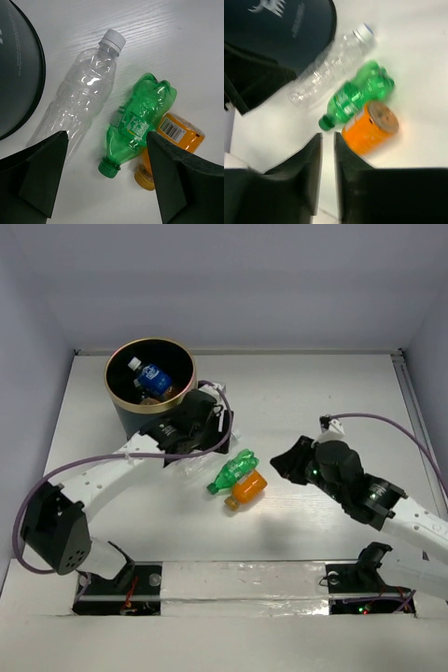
Prompt: whether the orange bottle near (371, 128) is farther from the viewer than the point at (266, 129)
Response: no

Prompt: whether the point at (423, 67) is farther from the viewer than the point at (266, 166)
Response: no

Prompt: whether the point at (445, 216) is farther from the viewer than the point at (378, 85)
Response: no

Prompt: whether the point at (260, 78) is farther from the viewer than the point at (335, 105)
Response: no

